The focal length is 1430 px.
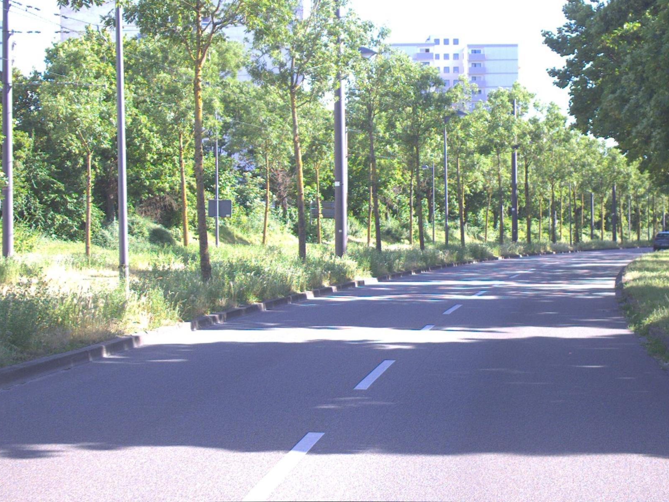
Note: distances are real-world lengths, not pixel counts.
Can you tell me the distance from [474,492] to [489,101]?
56.7m

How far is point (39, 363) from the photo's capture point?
562 inches

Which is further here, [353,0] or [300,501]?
[353,0]

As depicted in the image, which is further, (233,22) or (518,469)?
(233,22)

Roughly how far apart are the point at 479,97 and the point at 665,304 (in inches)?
1628

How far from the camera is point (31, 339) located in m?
15.0

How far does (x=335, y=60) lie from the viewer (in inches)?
1393

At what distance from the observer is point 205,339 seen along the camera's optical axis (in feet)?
62.6

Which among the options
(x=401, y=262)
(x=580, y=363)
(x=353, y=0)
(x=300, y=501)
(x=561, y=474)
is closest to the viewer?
(x=300, y=501)

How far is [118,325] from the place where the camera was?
17.8 metres

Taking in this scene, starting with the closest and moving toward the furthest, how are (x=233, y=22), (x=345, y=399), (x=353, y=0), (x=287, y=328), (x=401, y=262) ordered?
(x=345, y=399) < (x=287, y=328) < (x=233, y=22) < (x=353, y=0) < (x=401, y=262)

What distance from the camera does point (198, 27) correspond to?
27.3m

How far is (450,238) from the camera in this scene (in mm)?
59738

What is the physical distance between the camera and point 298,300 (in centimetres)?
2780

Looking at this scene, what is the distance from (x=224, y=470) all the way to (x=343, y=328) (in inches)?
478

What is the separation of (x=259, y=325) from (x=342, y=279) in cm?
1204

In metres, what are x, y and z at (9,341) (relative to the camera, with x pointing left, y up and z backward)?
(3.29, -0.91, -14.50)

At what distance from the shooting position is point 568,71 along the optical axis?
156 ft

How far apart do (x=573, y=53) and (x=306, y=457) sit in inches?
1564

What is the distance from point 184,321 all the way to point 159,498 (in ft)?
38.9

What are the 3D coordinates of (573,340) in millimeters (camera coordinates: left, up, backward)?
(-3332, -1233, -19982)

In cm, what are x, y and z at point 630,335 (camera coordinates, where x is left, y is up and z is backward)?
(-427, -121, -2075)

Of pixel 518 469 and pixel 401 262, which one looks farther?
pixel 401 262
